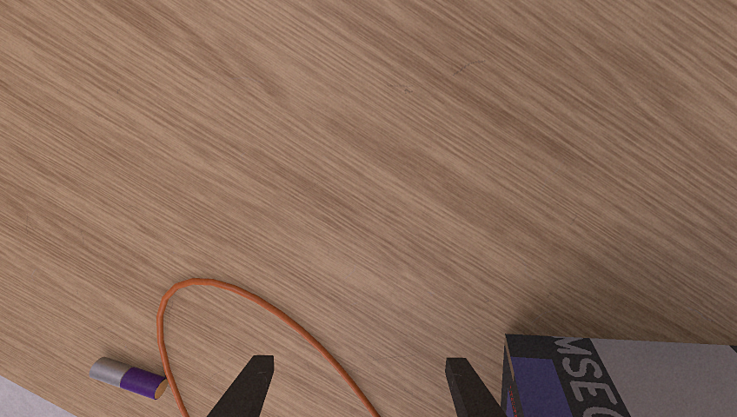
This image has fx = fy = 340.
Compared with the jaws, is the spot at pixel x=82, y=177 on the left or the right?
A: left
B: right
A
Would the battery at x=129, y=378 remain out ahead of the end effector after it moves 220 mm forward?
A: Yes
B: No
B
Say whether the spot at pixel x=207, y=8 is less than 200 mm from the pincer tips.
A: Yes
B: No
A
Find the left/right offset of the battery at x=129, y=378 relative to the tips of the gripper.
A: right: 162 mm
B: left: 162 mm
B
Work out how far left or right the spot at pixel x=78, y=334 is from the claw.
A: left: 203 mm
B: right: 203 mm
A
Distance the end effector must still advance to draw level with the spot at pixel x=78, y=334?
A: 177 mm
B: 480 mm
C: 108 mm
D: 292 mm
C
